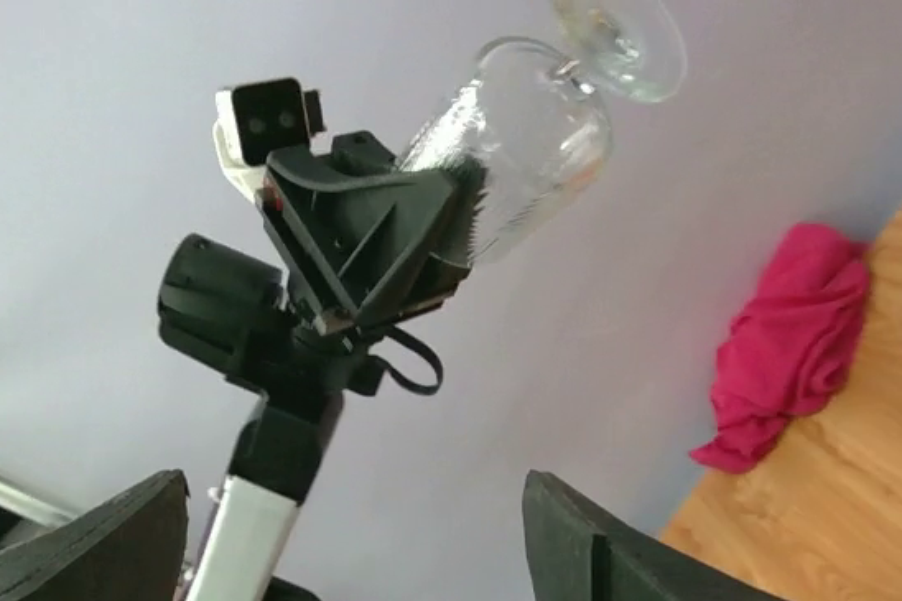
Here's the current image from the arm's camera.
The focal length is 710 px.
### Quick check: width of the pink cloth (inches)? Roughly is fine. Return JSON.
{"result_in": 5}

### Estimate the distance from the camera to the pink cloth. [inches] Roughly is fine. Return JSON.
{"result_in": 27}

